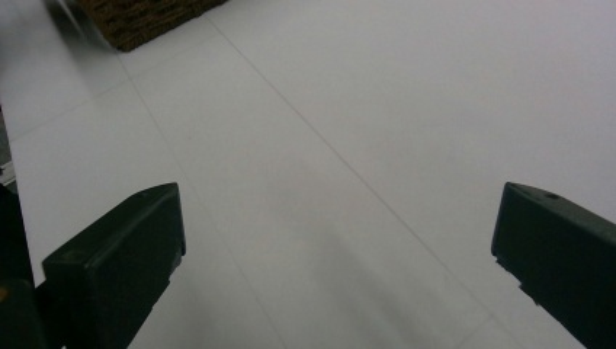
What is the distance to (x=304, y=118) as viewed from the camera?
0.772 ft

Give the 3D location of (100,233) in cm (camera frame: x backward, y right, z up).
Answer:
(-6.4, -4.2, -1.2)

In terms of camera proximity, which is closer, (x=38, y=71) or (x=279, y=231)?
(x=279, y=231)

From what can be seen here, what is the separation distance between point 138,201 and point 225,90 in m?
0.198

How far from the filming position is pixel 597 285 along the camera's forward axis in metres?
0.064

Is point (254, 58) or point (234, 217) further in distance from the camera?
point (254, 58)

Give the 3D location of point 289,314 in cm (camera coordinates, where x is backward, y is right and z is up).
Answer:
(-16.8, -0.9, -7.5)

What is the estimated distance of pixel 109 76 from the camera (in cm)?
28.5

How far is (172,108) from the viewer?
255 mm

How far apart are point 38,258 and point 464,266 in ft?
0.853

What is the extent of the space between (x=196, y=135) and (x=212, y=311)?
127mm

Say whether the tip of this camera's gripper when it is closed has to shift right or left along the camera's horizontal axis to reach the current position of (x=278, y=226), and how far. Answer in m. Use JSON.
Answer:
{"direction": "left", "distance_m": 0.027}

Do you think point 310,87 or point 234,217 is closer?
point 234,217

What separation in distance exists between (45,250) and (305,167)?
17.8 centimetres

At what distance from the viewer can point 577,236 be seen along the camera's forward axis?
2.66 inches

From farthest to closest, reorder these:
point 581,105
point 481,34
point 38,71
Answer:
point 38,71 → point 481,34 → point 581,105

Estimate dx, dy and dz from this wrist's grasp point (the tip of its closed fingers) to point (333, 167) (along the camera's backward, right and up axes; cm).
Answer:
(-9.9, 0.8, 1.1)

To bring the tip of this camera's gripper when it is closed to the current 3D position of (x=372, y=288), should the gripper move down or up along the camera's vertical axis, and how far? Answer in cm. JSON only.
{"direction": "down", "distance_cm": 5.5}

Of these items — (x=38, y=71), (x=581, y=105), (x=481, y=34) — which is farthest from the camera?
(x=38, y=71)

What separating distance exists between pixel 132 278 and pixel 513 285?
177 mm

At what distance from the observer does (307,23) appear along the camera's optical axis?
0.291 m

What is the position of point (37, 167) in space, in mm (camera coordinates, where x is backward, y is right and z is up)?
(-240, -207, 5)

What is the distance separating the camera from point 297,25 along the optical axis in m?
0.291

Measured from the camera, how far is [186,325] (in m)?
0.171

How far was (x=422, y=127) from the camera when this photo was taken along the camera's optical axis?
220mm

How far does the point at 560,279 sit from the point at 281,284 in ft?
0.436

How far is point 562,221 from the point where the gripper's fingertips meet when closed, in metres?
0.064
